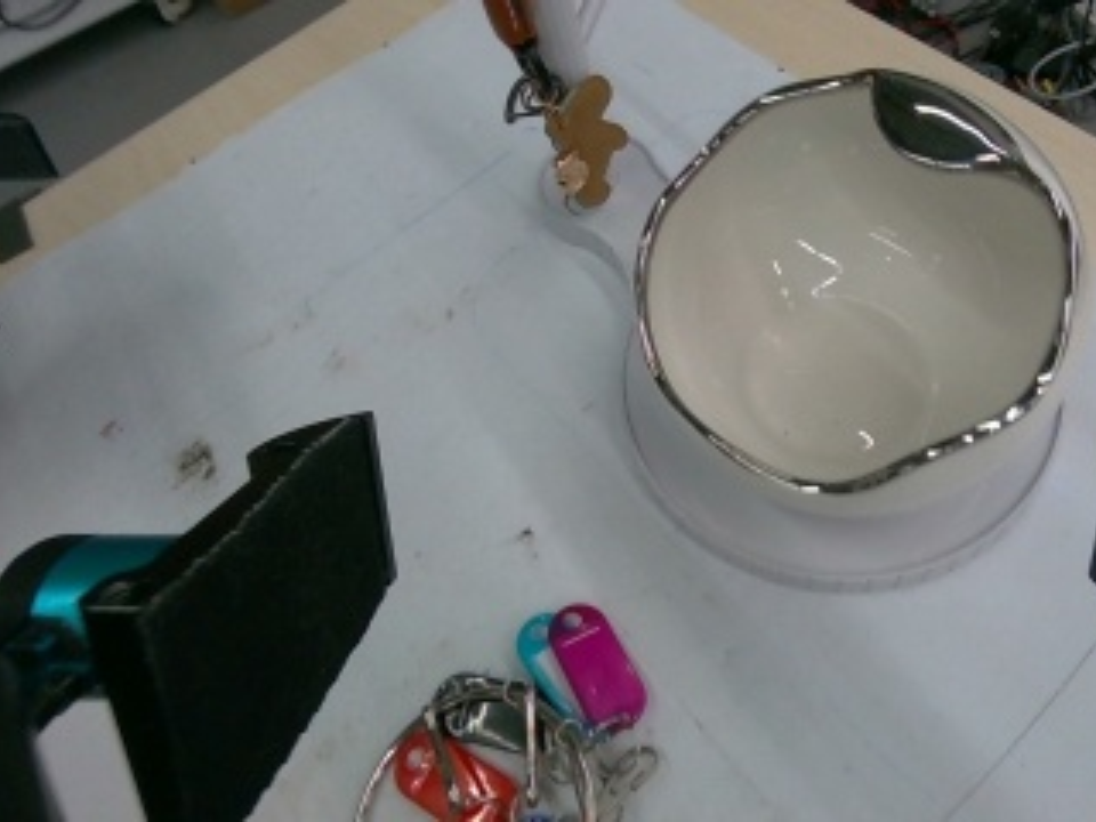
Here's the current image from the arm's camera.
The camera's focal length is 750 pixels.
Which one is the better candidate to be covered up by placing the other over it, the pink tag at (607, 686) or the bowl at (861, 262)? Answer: The pink tag.
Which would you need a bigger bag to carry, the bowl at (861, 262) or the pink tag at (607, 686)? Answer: The bowl.
